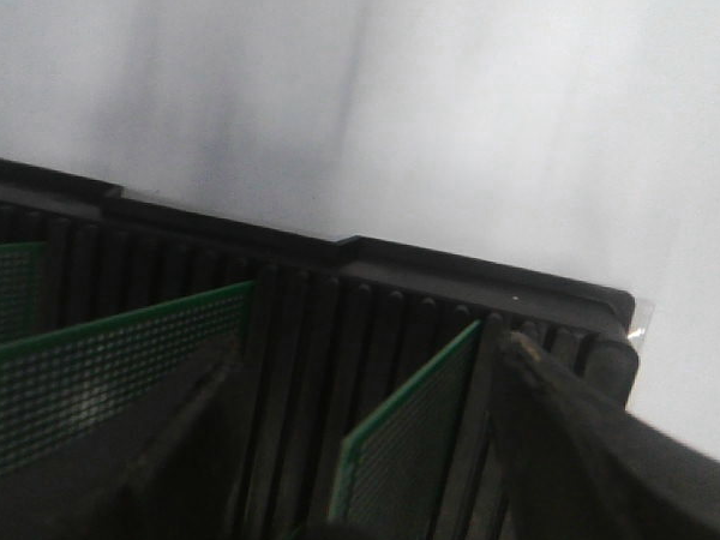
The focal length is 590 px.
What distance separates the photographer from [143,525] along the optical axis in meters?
0.077

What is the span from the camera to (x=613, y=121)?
18.7 cm

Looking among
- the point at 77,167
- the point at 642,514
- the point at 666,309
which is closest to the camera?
the point at 642,514

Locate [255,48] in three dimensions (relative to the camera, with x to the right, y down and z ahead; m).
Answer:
(-0.036, -0.076, 0.200)

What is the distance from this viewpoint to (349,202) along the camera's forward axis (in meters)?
0.202

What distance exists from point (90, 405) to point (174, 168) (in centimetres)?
10.0

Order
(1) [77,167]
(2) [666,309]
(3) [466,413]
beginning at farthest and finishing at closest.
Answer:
(1) [77,167]
(2) [666,309]
(3) [466,413]

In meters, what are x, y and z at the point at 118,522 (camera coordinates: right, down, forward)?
(-0.028, 0.029, 0.070)

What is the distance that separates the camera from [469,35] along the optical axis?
190 mm

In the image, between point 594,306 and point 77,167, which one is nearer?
point 594,306

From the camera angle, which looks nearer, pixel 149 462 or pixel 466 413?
pixel 149 462

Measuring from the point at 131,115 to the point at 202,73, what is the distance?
0.030 meters

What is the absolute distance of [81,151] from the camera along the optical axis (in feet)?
0.701

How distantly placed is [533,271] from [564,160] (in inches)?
1.48

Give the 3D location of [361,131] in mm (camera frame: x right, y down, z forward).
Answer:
(1, -47, 199)

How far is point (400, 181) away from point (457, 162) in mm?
20

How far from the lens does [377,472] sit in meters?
0.117

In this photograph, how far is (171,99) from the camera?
8.14 inches

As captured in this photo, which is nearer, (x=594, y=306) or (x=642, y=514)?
(x=642, y=514)

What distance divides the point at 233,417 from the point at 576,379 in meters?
0.060

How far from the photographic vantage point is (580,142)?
189 millimetres

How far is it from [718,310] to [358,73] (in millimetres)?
140

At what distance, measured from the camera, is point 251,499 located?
0.187 meters
